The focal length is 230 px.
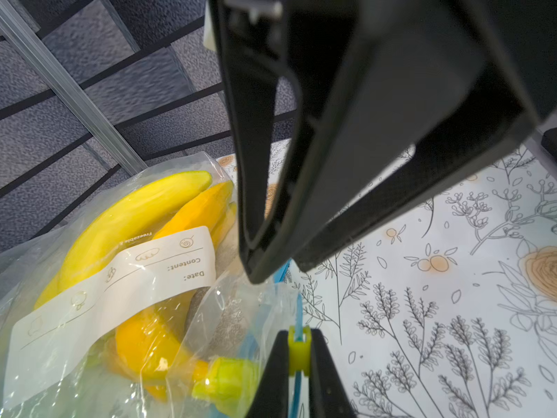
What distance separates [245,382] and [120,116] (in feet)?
2.043

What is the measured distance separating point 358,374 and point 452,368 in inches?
2.03

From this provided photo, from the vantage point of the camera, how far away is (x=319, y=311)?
0.176 meters

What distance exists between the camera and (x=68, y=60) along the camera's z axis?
0.504m

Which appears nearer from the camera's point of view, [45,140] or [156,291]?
[156,291]

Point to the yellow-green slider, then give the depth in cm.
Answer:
(298,358), 8.4 cm

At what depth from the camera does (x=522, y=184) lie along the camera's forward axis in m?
0.176

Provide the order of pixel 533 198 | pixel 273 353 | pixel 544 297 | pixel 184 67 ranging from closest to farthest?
pixel 273 353 < pixel 544 297 < pixel 533 198 < pixel 184 67

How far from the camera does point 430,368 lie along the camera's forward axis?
127 mm

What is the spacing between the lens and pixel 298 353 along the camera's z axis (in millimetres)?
85

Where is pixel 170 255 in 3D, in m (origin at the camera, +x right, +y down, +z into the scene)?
(-0.081, 0.033, 0.185)

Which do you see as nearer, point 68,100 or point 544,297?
point 544,297

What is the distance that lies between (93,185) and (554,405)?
73.7 cm

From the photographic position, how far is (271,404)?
61 millimetres

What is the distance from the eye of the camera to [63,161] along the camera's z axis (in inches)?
20.85

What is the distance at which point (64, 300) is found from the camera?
0.179 meters

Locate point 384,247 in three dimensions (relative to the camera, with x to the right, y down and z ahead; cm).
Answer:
(8.9, 3.0, 19.0)

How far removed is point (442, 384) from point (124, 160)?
2.350ft
